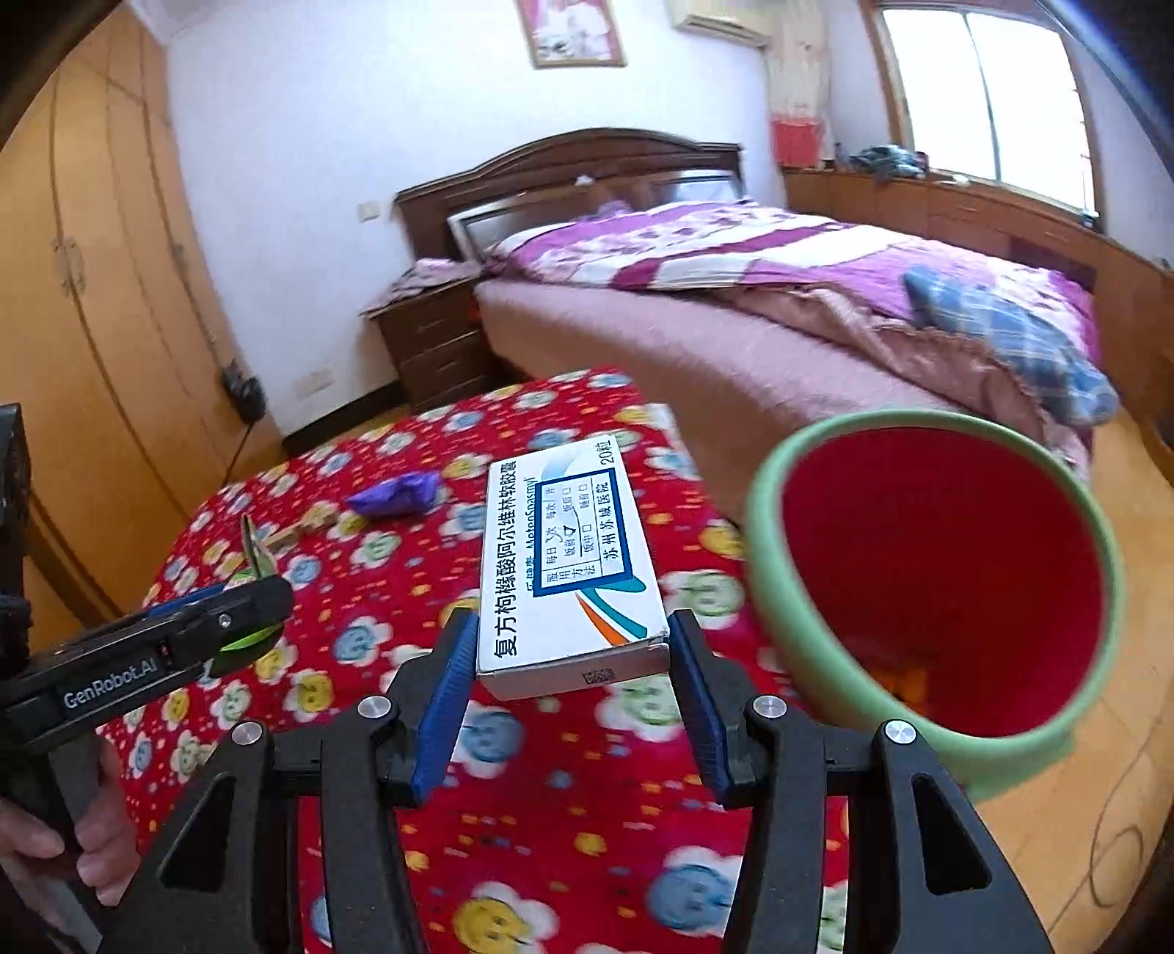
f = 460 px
Estimate the white medicine box's real width, not how big it looks in the image. In meters, please. Number only.

0.048

If you stretched a string from the white medicine box at (569, 573) straight to the red flowered counter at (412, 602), how long would it be, in meters? Number only.

0.163

What is the distance between the camera and the white medicine box, in meters? Number only.

0.122

